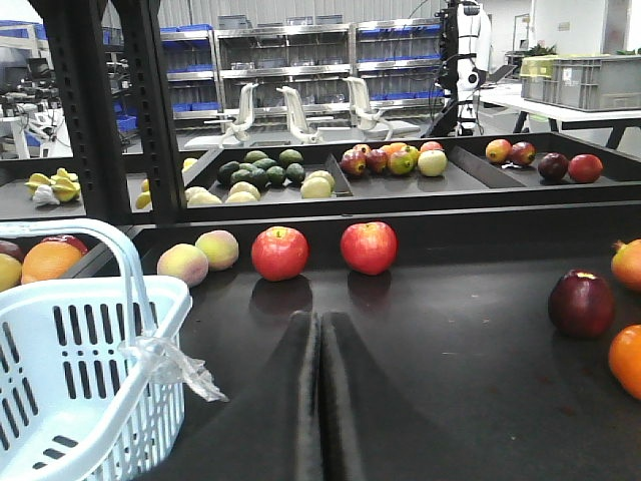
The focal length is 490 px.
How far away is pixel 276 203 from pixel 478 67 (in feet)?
5.457

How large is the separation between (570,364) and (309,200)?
598 mm

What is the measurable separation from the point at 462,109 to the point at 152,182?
181.4 cm

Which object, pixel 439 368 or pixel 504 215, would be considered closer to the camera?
pixel 439 368

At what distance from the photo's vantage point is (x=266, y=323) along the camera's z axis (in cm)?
72.1

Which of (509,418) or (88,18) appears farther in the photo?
(88,18)

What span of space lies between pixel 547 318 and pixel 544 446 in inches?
10.07

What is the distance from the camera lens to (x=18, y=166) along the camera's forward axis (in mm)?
1747

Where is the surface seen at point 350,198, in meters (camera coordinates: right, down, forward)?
(0.069, -0.055, 1.044)

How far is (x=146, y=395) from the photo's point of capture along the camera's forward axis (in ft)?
1.324

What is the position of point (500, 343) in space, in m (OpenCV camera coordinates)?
(0.233, 0.151, 0.634)

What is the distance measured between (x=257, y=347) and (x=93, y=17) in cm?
67.7

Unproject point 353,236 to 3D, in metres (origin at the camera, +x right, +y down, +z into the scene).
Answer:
(0.060, 0.021, 0.840)

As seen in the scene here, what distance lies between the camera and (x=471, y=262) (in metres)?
0.885

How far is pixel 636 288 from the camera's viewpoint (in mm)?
721

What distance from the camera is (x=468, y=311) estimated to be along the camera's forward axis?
0.718m

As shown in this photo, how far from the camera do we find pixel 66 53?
881mm

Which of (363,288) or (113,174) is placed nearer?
(363,288)

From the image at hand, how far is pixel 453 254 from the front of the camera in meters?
0.925

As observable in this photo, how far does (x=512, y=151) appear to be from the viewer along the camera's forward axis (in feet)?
5.021

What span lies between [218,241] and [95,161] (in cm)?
29.5

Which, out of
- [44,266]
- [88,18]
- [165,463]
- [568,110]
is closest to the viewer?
[165,463]

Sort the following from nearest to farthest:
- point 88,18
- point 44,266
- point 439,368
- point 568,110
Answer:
point 439,368 → point 44,266 → point 88,18 → point 568,110
